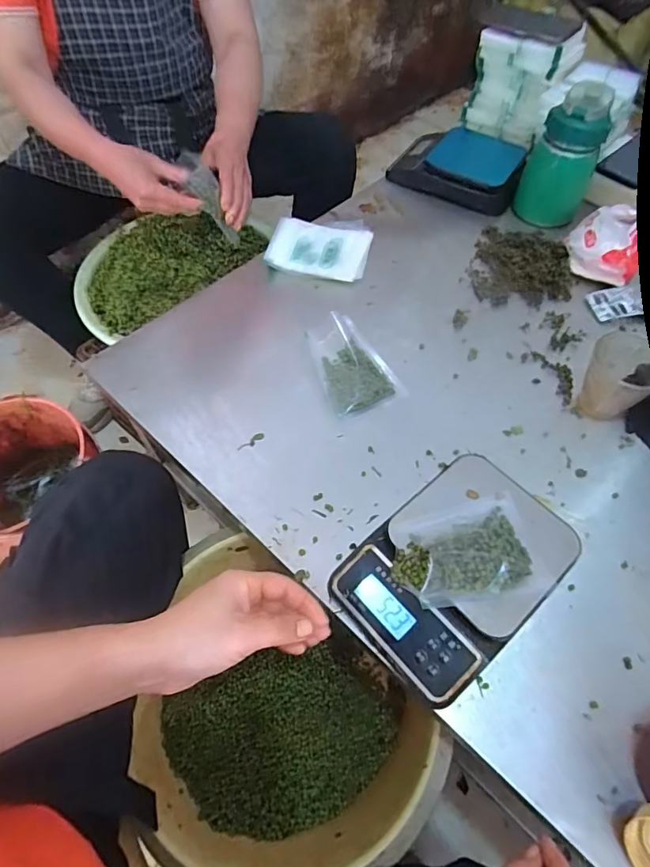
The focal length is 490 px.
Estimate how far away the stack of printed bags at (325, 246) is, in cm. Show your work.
Endpoints: (269, 241), (367, 259)
Real size: about 16.1 cm
Apparent size = sqrt((367 - 269)^2 + (259 - 241)^2) = 100 px
Distance = focal length * real size / apparent size = 490 * 16.1 / 100 = 78.9 cm
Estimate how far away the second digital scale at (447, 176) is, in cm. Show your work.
Endpoints: (395, 160), (512, 201)
Real size: about 22.9 cm
Apparent size = sqrt((512 - 395)^2 + (201 - 160)^2) = 124 px
Distance = focal length * real size / apparent size = 490 * 22.9 / 124 = 90.5 cm
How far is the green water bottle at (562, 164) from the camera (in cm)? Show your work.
Endpoints: (593, 81), (536, 227)
Real size: about 25.8 cm
Apparent size = sqrt((593 - 536)^2 + (227 - 81)^2) = 157 px
Distance = focal length * real size / apparent size = 490 * 25.8 / 157 = 80.5 cm
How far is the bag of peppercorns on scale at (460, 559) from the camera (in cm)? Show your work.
Endpoints: (392, 577), (522, 538)
Real size: about 12.6 cm
Apparent size = sqrt((522 - 392)^2 + (577 - 538)^2) = 136 px
Distance = focal length * real size / apparent size = 490 * 12.6 / 136 = 45.4 cm
